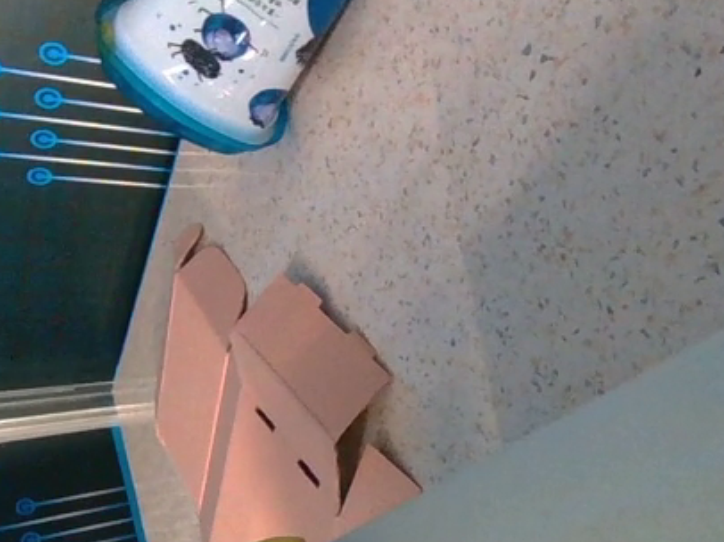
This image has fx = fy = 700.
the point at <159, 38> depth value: 32.3 cm.
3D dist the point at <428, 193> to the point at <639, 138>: 10.0 cm.
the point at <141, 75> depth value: 33.2 cm.
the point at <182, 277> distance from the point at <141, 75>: 18.6 cm.
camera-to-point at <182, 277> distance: 49.2 cm.
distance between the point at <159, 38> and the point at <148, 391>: 39.9 cm.
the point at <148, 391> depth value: 64.4 cm.
